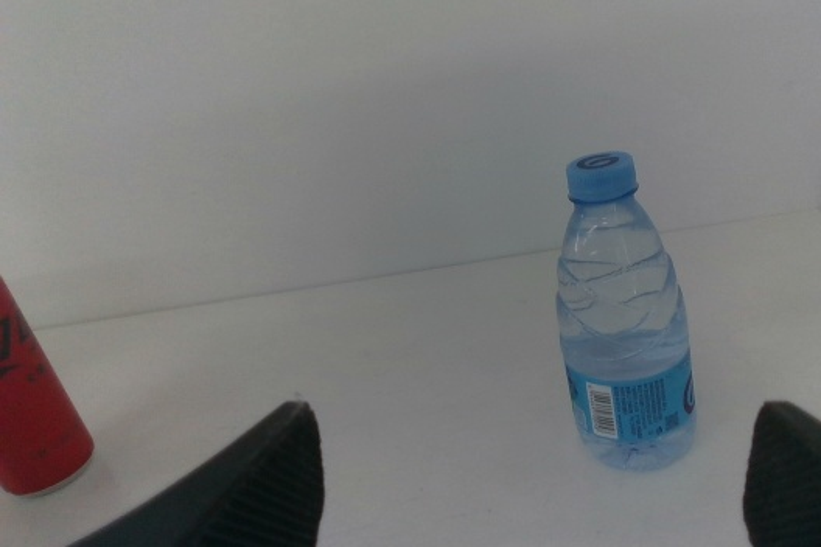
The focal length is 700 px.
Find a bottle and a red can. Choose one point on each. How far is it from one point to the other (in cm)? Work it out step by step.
Bottle: pixel (619, 300), depth ≈ 32.9 cm
Red can: pixel (47, 440), depth ≈ 44.8 cm
Offset in the image plane ≈ 35.6 cm
Depth offset = 44.8 - 32.9 = 11.9 cm
Distance = √(offset in the image plane² + depth offset²) = √(35.6² + 11.9²) = 37.5 cm
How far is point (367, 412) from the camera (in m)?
0.460
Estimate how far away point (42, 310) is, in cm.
72.0
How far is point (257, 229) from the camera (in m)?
0.664
